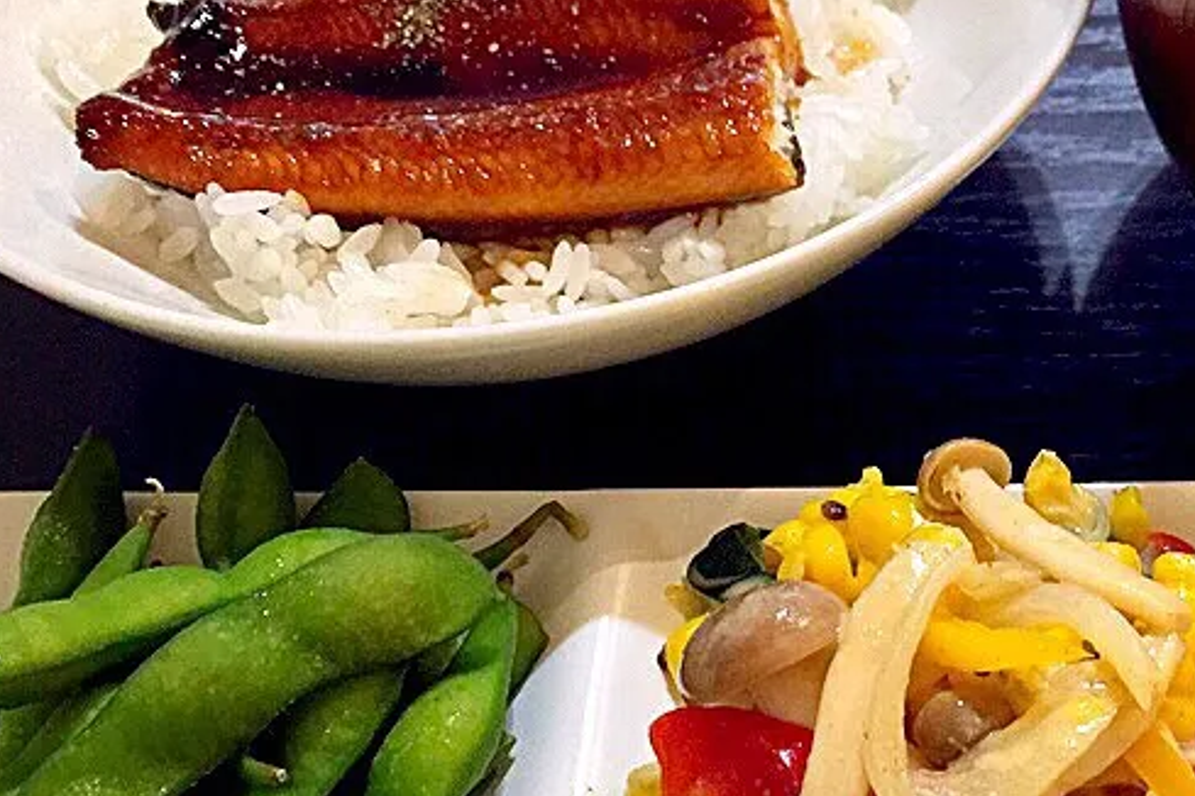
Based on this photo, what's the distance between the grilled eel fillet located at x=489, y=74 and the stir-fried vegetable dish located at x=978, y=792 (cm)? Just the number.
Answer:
12.4
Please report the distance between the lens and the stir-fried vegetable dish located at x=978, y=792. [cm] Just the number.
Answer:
25.6
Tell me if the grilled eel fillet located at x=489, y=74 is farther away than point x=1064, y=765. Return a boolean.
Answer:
True
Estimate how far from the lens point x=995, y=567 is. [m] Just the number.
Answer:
0.275
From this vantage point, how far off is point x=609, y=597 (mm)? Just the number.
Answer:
294
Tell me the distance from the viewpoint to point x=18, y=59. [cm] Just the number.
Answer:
34.3
